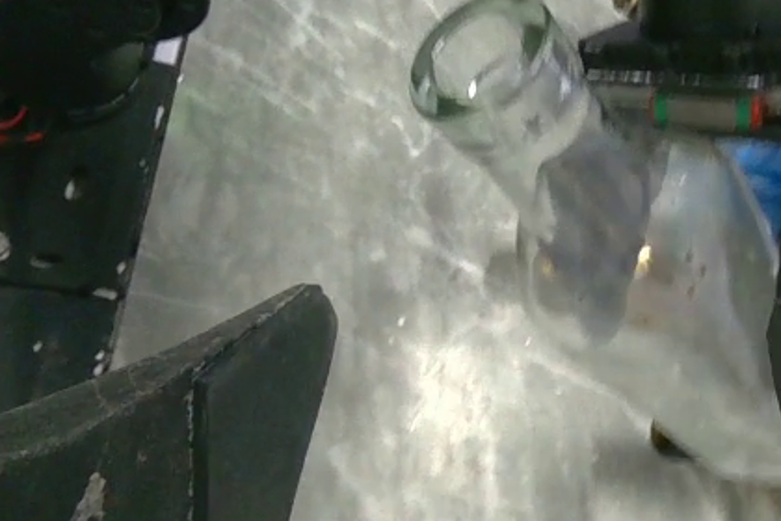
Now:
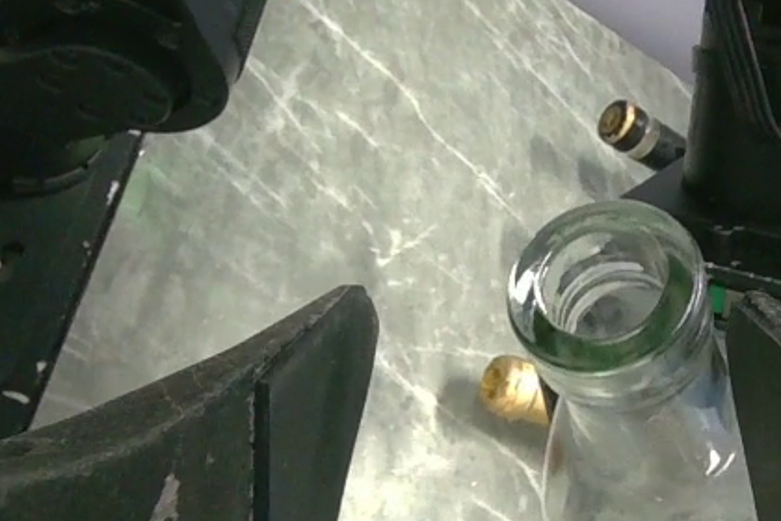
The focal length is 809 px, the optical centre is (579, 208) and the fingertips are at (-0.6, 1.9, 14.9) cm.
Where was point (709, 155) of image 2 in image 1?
out of view
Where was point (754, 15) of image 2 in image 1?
out of view
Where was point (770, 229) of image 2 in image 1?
[706, 42]
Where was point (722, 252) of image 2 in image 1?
[664, 68]
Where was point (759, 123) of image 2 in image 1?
out of view
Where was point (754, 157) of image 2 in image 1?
out of view
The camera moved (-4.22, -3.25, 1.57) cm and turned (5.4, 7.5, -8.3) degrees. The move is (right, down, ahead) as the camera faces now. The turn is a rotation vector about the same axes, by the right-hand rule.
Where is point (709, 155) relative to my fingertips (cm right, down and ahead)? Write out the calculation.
Same point in image 1: out of view, so can't triangulate
Depth by eye ≈ 21.0 cm
Right of the camera = (x − centre x) × depth ÷ focal length = (709 − 579) × 21.0 ÷ 809 = 3.4 cm
Down from the camera = (y − centre y) × depth ÷ focal length = (155 − 208) × 21.0 ÷ 809 = -1.4 cm
Offset = (right, down, depth) − fingertips = (3.4, -1.4, 21.0) − (-0.6, 1.9, 14.9) = (4.0, -3.3, 6.1) cm
Between the fingers? no
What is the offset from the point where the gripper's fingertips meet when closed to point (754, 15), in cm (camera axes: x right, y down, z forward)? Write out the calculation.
Same point in image 1: out of view, so can't triangulate
Depth by eye ≈ 19.5 cm
Right of the camera = (x − centre x) × depth ÷ focal length = (754 − 579) × 19.5 ÷ 809 = 4.2 cm
Down from the camera = (y − centre y) × depth ÷ focal length = (15 − 208) × 19.5 ÷ 809 = -4.7 cm
Offset = (right, down, depth) − fingertips = (4.2, -4.7, 19.5) − (-0.6, 1.9, 14.9) = (4.8, -6.6, 4.6) cm
Between the fingers? no
